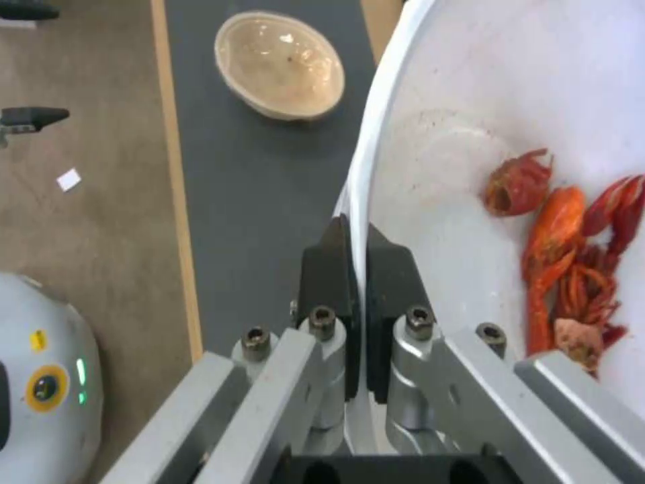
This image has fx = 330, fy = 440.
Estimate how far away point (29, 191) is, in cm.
112.1
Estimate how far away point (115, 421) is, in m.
1.05
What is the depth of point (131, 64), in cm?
133.0
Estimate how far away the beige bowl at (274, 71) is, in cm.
54.7
